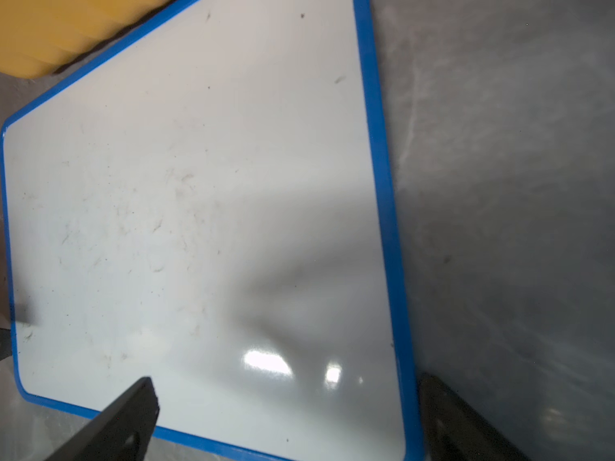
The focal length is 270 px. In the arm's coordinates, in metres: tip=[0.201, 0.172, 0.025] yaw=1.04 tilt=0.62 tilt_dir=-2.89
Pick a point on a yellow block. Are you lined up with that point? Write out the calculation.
Yellow block: at (20, 37)
Spot straight below the gripper: (311, 367)
Offset right in the image ≈ -0.164 m
Offset up in the image ≈ 0.152 m
Image right, in the arm's axes = (cos(yaw), sin(yaw)) = (cos(1.04), sin(1.04)) = (0.506, 0.862)
Image up, in the arm's axes = (-sin(yaw), cos(yaw)) = (-0.862, 0.506)
Move = offset right · image right + offset up · image up = -0.164 · (0.506, 0.862) + 0.152 · (-0.862, 0.506) = (-0.214, -0.064) m
Goal = tip + move = (0.201, 0.172) + (-0.214, -0.064) = (-0.013, 0.108) m
Distance to move = √((-0.214)² + (-0.064)²) = 0.223 m
Lined up (within 0.02 m)? 0.223 ≥ 0.02, so no
